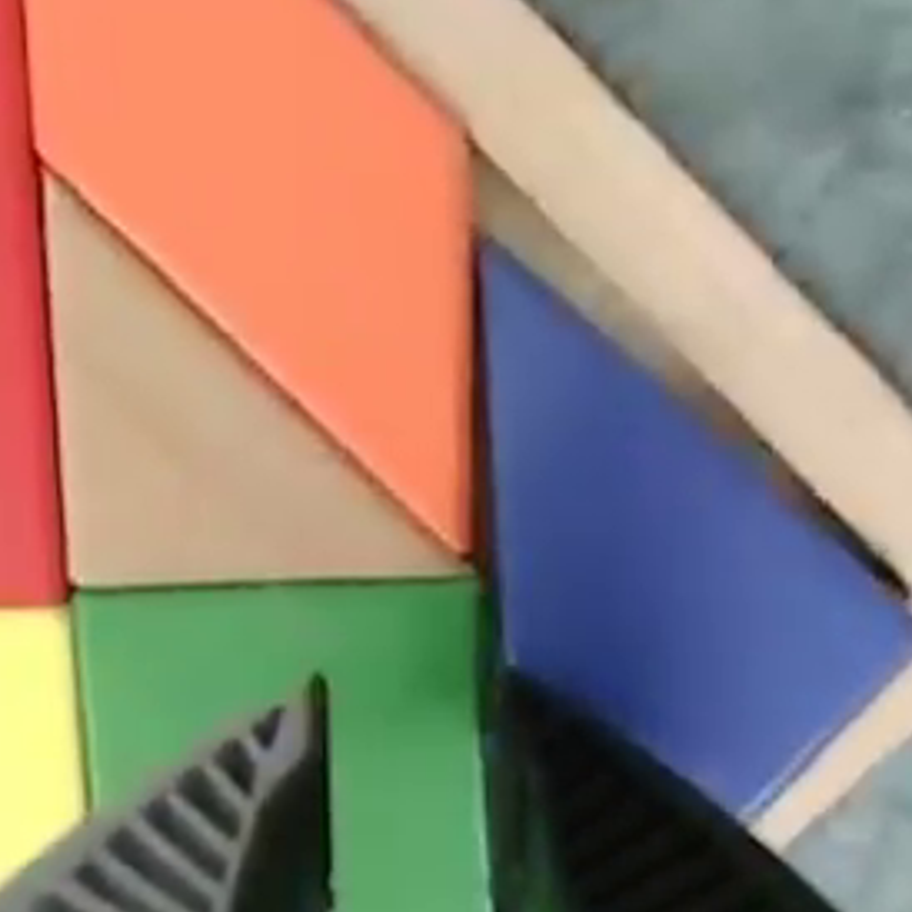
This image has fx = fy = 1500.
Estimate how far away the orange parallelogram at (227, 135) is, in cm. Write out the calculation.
Physical span ≈ 2.3 cm
Opposite edges: (128, 237), (347, 14)
Span in the image = √((347 - 128)² + (237 - 14)²) = 313 px
Depth = focal length · physical span / span in the image = 1500 · 2.3 / 313 = 11.0 cm
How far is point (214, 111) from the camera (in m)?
0.108
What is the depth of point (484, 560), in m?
0.120
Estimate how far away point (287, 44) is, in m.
0.107
